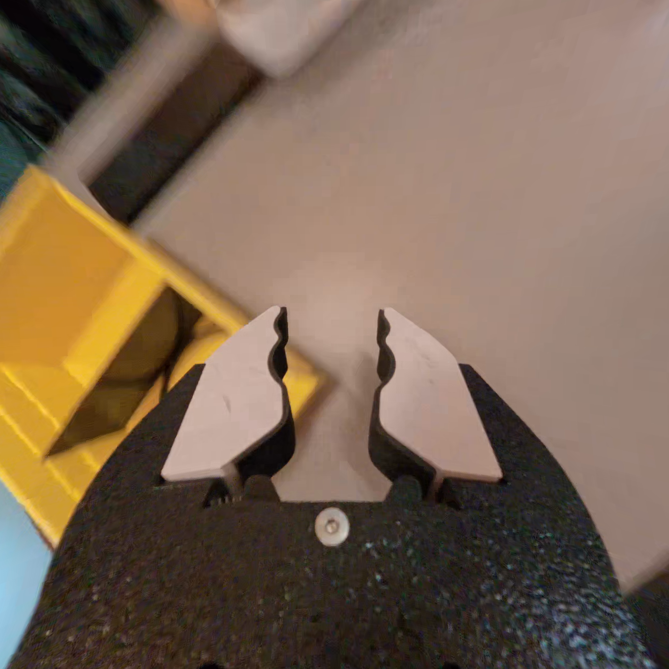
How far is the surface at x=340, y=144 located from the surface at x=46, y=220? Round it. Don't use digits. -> twenty-nine centimetres
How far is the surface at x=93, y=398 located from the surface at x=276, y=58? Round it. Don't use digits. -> forty centimetres
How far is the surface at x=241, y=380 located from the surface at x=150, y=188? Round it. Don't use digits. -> thirty-seven centimetres
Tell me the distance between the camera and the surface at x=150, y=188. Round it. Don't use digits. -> thirty-four centimetres
